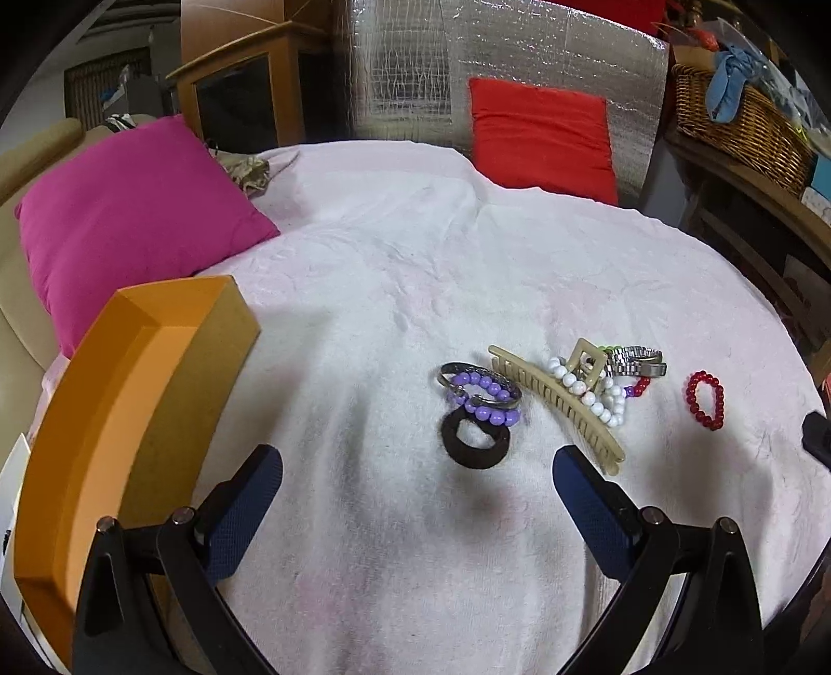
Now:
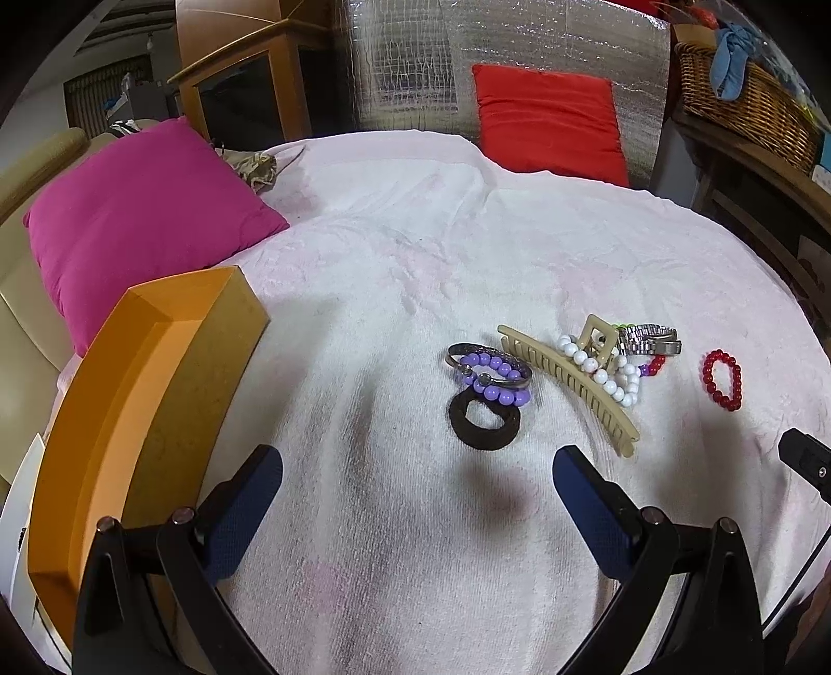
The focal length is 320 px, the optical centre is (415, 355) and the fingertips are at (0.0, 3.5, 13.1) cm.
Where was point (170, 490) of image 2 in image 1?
[162, 498]
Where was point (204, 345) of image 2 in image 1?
[198, 352]
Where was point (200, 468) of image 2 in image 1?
[191, 477]
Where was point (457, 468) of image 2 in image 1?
[449, 485]
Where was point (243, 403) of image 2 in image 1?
[235, 415]
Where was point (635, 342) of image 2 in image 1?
[621, 364]
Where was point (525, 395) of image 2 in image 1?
[515, 415]
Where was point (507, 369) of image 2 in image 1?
[497, 389]
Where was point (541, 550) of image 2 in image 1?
[531, 563]
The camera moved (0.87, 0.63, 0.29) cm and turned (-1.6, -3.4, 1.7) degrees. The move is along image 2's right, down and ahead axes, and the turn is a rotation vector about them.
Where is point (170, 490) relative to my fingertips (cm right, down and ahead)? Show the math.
In image 1: (162, 498)
Lens distortion: too large to triangulate
Estimated depth ≈ 14.4 cm
Right of the camera ≈ -15.5 cm
Down from the camera ≈ 8.5 cm
Offset = (right, down, depth) − fingertips = (-15.5, 8.5, 14.4) − (0.0, 3.5, 13.1) = (-15.5, 5.0, 1.3) cm
Would closing now pinch that exact spot? no
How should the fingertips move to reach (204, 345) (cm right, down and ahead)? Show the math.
In image 1: (198, 352)
Lens distortion: too large to triangulate
Estimated depth ≈ 18.4 cm
Right of the camera ≈ -14.4 cm
Down from the camera ≈ -0.7 cm
Offset = (right, down, depth) − fingertips = (-14.4, -0.7, 18.4) − (0.0, 3.5, 13.1) = (-14.4, -4.2, 5.3) cm
Would closing now pinch that exact spot? no
